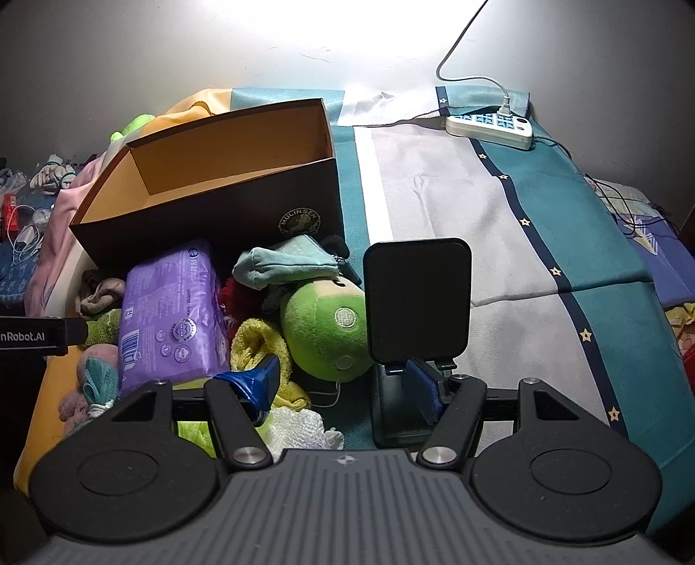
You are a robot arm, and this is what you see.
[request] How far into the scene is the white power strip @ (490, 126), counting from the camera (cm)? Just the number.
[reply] 50.2
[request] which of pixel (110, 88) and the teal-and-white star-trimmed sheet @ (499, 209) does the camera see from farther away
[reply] pixel (110, 88)
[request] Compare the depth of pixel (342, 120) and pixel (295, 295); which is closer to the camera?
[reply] pixel (295, 295)
